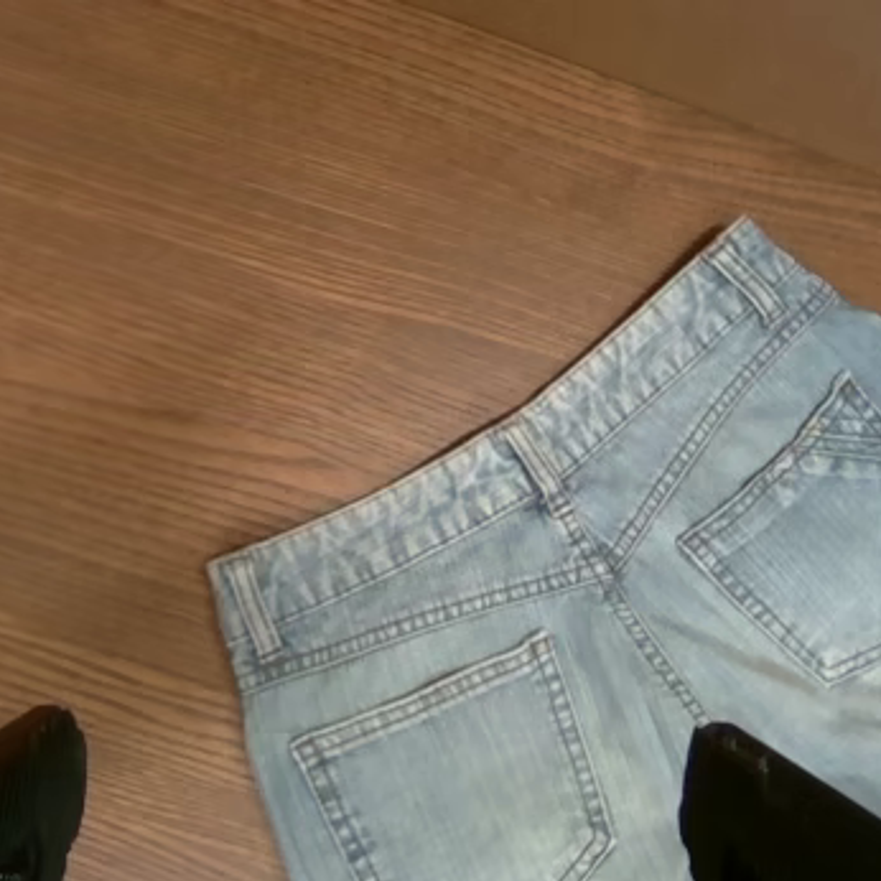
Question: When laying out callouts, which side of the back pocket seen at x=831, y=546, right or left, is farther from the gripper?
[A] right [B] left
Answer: [A]

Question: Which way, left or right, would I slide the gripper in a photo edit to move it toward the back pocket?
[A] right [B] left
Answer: [A]

